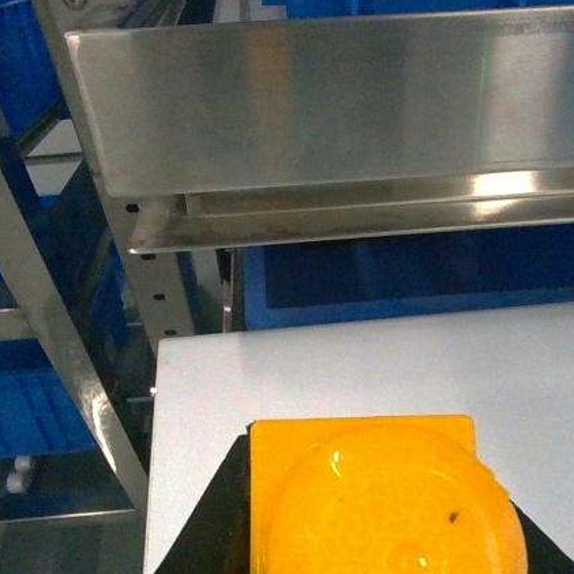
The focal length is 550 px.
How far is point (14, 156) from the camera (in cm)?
38.1
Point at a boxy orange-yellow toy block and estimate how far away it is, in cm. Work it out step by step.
Location: (387, 539)
Edges: (252, 533), (523, 531)
Apparent size = √((523 − 252)² + (533 − 531)²) = 271 px
Actual size ≈ 3.3 cm
Depth = focal length × actual size ÷ apparent size = 550 × 3.3 ÷ 271 = 6.7 cm
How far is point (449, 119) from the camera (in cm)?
23.8
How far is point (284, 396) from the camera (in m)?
0.314
